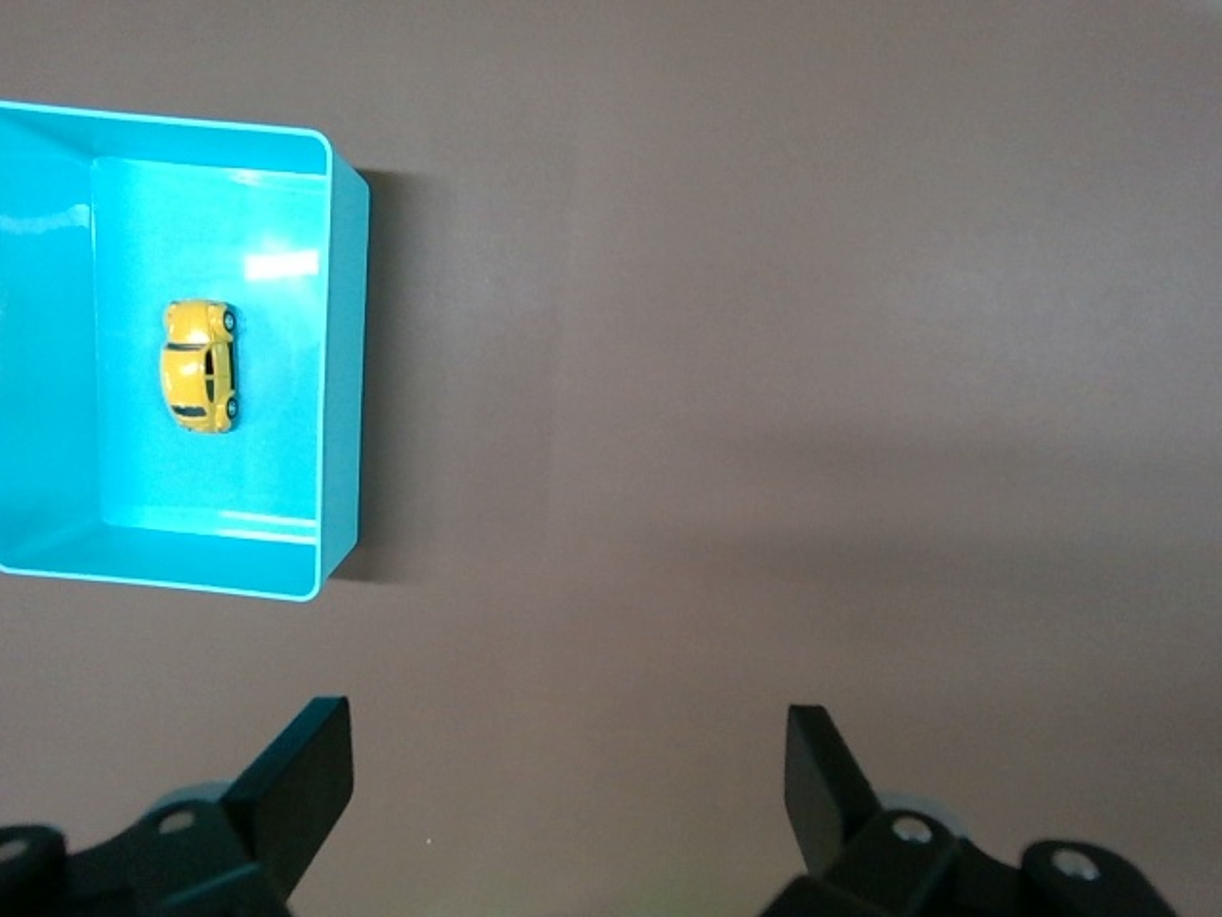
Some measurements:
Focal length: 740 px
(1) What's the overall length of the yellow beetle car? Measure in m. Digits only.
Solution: 0.102
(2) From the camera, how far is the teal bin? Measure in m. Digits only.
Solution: 0.586
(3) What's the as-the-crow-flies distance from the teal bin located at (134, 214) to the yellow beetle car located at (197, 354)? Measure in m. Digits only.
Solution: 0.132
